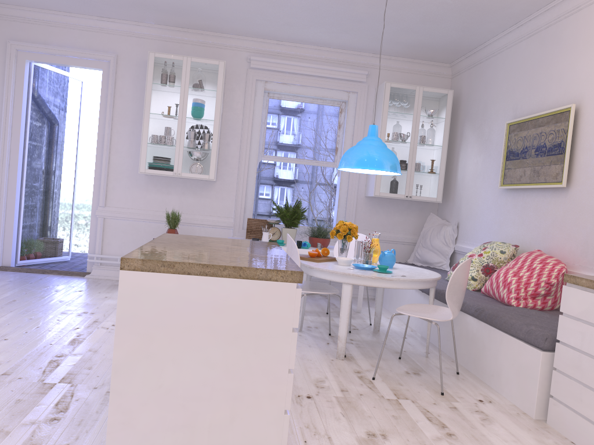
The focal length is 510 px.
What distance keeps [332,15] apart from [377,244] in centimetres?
234

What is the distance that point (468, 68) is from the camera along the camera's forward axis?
231 inches

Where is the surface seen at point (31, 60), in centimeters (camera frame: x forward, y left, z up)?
(578, 299, 182)

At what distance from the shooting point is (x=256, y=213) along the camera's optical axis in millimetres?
9461

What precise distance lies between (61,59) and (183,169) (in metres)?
1.91

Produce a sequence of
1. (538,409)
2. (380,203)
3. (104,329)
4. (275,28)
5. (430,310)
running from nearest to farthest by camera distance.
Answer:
(538,409)
(430,310)
(104,329)
(275,28)
(380,203)

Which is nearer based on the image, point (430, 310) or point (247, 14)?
point (430, 310)

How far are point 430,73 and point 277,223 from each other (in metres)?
2.67

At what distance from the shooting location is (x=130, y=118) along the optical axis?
5.89 m

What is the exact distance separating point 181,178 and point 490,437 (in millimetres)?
4350

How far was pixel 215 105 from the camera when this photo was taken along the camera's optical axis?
221 inches

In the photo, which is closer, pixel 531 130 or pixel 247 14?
pixel 531 130

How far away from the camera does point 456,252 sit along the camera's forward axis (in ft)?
18.9

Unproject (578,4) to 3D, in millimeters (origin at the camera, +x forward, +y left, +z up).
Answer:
(4000, -2186, 1694)

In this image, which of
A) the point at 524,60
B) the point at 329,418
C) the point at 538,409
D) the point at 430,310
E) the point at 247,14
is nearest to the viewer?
the point at 329,418

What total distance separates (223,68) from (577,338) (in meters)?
4.34

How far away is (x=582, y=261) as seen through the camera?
372cm

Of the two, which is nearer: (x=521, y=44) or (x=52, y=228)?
(x=521, y=44)

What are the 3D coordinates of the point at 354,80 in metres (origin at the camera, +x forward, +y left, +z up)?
(6.11, -0.68, 1.69)

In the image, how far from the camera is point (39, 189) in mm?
6271

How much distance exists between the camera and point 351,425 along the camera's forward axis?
8.49 feet

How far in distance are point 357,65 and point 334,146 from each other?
3.28ft

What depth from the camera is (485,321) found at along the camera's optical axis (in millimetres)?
3524
